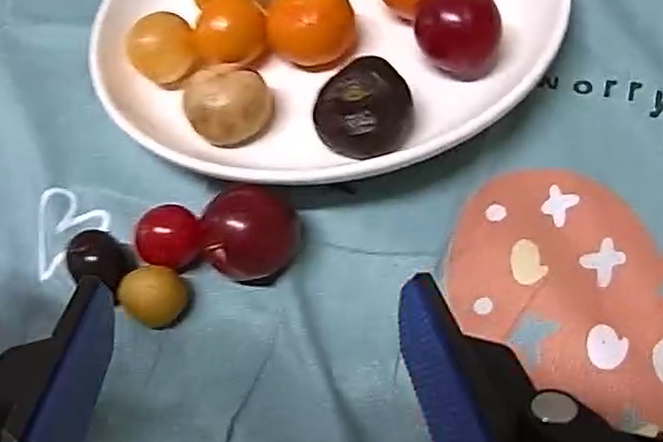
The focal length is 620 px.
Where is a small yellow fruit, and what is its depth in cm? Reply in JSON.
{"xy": [154, 296], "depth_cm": 23.5}
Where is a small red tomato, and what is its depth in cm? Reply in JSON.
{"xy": [167, 234], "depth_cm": 24.9}
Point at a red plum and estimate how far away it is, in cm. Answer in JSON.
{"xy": [252, 231], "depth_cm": 23.3}
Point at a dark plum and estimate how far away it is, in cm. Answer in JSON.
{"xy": [97, 253], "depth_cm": 25.1}
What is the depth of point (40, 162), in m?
0.324
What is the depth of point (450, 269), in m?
0.229
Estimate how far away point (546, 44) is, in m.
0.248
